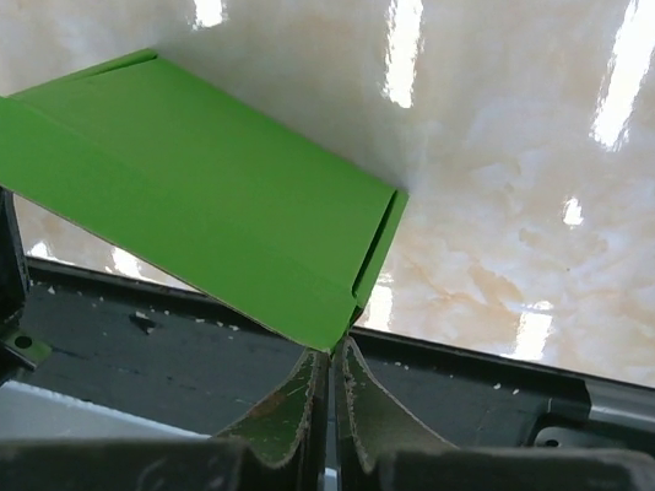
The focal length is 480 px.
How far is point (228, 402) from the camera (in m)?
0.331
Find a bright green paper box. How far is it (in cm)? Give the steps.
Location: (128, 145)
Edges: (25, 92), (375, 276)
Size in the image = sqrt((375 - 25)^2 + (276 - 92)^2) = 395 px
Physical size: about 12.2 cm
Depth = focal length * physical size / size in the image = 480 * 12.2 / 395 = 14.8 cm
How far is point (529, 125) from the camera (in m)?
0.183
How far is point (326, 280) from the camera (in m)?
0.145
